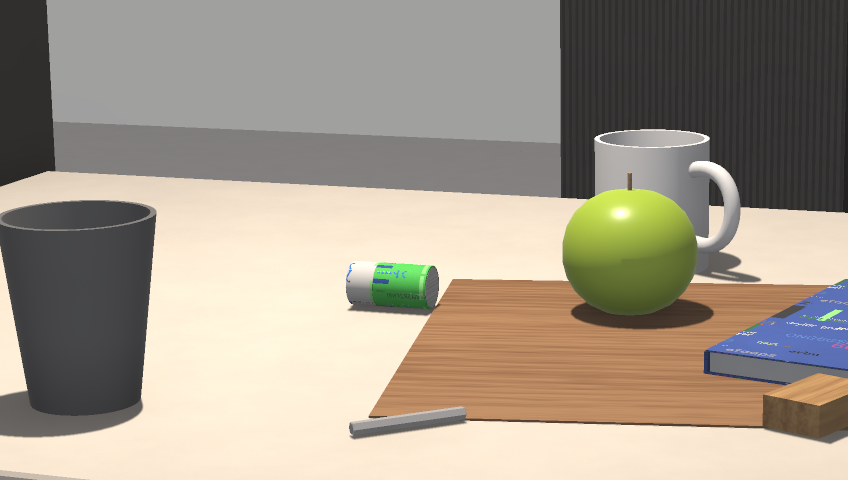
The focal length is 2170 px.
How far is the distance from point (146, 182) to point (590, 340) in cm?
61.2

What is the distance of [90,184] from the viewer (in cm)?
171.6

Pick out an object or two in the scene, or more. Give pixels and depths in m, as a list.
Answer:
- battery (392, 284): 1.274 m

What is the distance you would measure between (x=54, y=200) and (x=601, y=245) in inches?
22.57

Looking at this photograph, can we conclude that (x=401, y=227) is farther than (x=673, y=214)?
Yes

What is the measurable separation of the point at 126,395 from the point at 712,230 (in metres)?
0.54

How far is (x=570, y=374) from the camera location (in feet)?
3.72

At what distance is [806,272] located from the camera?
1365mm

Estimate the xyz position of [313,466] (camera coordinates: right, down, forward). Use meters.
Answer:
(-0.051, 0.104, 0.993)

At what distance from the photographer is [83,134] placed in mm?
6195

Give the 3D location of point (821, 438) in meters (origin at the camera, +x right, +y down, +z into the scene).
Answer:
(0.187, 0.093, 1.021)

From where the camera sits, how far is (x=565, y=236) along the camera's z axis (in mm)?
1253

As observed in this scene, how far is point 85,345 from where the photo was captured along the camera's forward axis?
42.07 inches

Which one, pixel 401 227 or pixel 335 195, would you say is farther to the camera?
pixel 335 195

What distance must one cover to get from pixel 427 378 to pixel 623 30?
162.5 centimetres

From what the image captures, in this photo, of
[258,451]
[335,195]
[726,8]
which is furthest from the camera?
[726,8]

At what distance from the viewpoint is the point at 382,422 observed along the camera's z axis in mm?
1039

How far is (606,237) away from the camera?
1.22m
